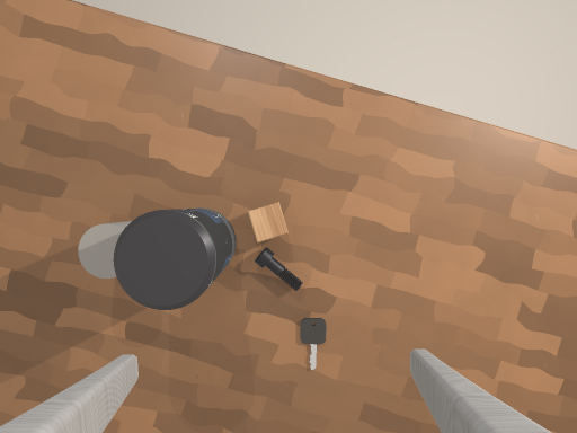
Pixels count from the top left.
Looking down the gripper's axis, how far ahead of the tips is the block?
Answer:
187 mm
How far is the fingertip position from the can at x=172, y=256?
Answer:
117 mm
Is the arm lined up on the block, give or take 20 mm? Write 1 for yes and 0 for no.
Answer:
0
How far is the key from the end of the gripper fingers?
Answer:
225 mm
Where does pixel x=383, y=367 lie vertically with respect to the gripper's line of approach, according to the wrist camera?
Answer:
119 mm down
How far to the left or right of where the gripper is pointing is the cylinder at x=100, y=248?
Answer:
144 mm to the left
